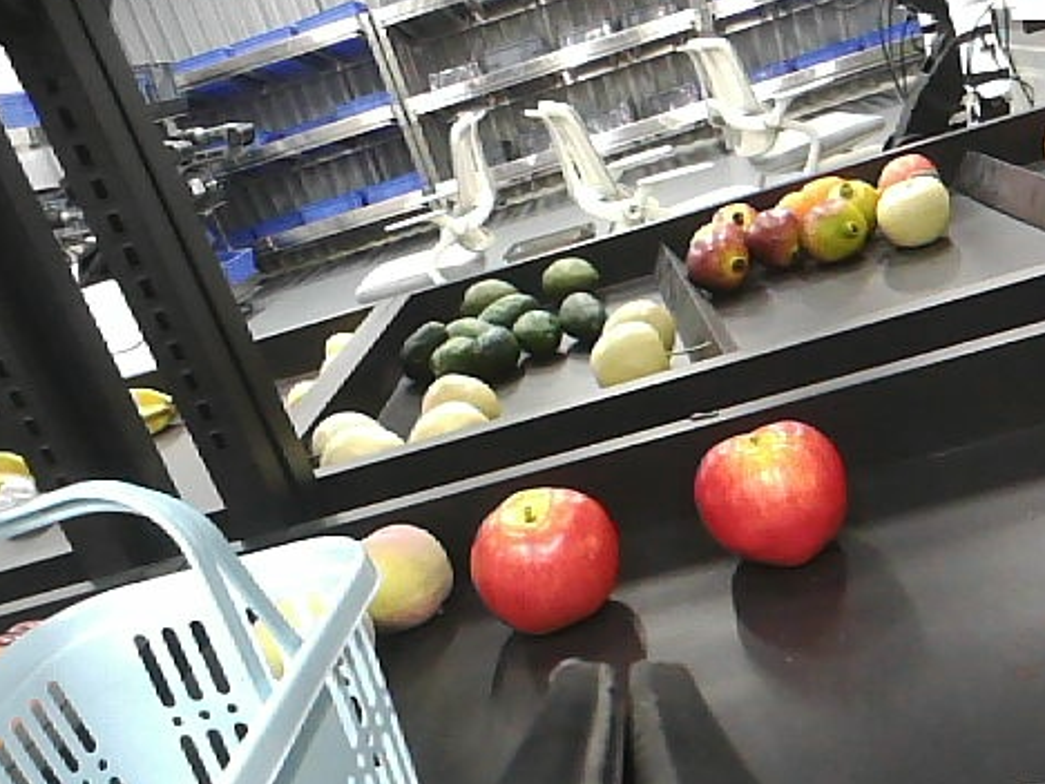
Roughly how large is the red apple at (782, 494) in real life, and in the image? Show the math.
Real size ≈ 9.4 cm
Opposite edges: (704, 521), (844, 474)
Size in pixels = sqrt((844 - 704)^2 + (521 - 474)^2) = 148 px
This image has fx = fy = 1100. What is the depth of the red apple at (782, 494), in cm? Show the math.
Depth = focal length * real size / size in pixels = 1100 * 9.4 / 148 = 69.9 cm
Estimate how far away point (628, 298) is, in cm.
150.2
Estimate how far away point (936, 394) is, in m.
0.789
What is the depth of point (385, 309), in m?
1.538
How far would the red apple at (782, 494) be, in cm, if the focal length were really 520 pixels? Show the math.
Depth = focal length * real size / size in pixels = 520 * 9.4 / 148 = 33.0 cm
